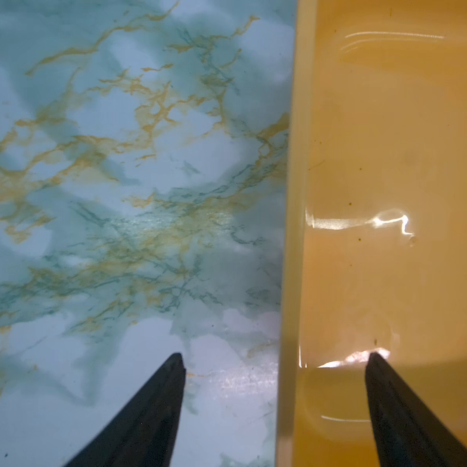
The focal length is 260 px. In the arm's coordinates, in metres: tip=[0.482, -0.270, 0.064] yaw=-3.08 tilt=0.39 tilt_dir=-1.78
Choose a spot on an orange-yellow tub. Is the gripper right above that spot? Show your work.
Orange-yellow tub: pixel (458, 222)
Where the gripper would land: (270, 367)
Offset right in the picture ≈ 0.112 m
Offset up in the picture ≈ 0.042 m
Picture right, in the arm's axes = (cos(yaw), sin(yaw)) = (cos(-3.08), sin(-3.08)) = (-0.998, -0.062)
Picture up, in the arm's axes = (-sin(yaw), cos(yaw)) = (0.062, -0.998)
Move = offset right × picture right + offset up × picture up = 0.112 × (-0.998, -0.062) + 0.042 × (0.062, -0.998) = (-0.109, -0.049) m
Target = tip + move = (0.482, -0.270) + (-0.109, -0.049) = (0.373, -0.319) m
Length of the move = √((-0.109)² + (-0.049)²) = 0.120 m
Lined up (within 0.02 m)? 0.120 ≥ 0.02, so no
